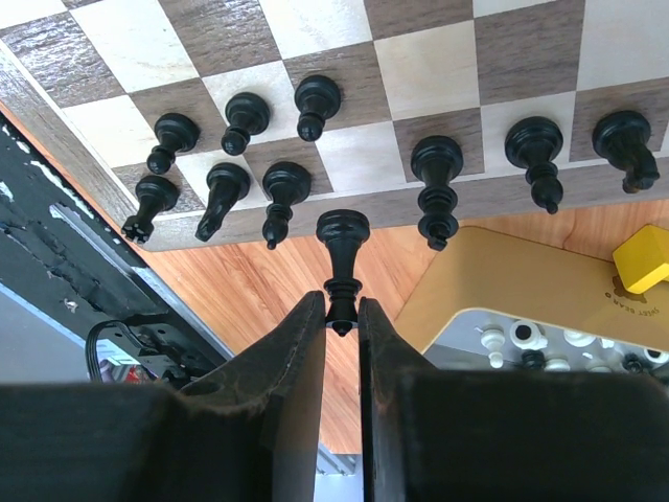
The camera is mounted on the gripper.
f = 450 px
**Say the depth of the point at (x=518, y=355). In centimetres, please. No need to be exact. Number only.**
31

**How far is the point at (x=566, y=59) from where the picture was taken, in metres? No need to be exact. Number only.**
0.13

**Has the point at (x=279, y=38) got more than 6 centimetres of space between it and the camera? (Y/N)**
Y

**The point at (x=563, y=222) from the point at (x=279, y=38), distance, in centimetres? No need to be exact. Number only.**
16

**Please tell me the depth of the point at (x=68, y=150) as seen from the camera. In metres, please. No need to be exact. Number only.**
0.19

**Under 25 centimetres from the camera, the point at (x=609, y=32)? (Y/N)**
Y

